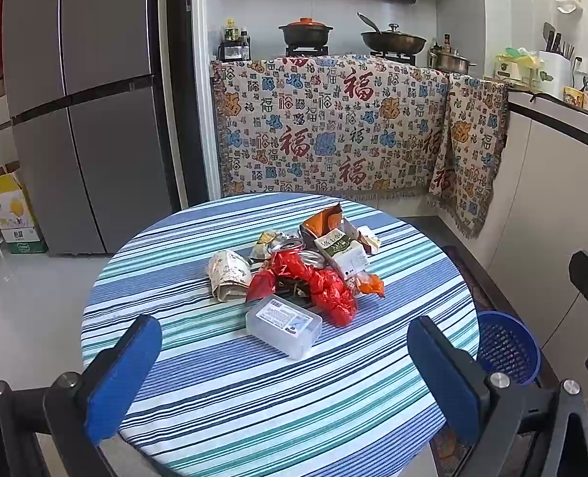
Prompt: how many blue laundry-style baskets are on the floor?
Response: There is one blue basket on the floor.

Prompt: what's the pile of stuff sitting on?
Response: It's on a round table covered with a striped cloth in blue, green and white.

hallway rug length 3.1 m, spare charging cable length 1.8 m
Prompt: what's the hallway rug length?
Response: 3.1 m

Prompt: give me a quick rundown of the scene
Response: A kitchen with a pile of packets, bags and a clear plastic box in the middle of a round table. Behind it there's a counter draped in patterned cloth with cookware on top, and a grey fridge stands to the left. Two gripper arms with blue pads reach in from the lower corners.

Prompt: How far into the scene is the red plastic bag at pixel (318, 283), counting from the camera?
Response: 397 millimeters.

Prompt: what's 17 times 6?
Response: 17 times 6 is 102.

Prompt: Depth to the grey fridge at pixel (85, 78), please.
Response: 834 millimeters.

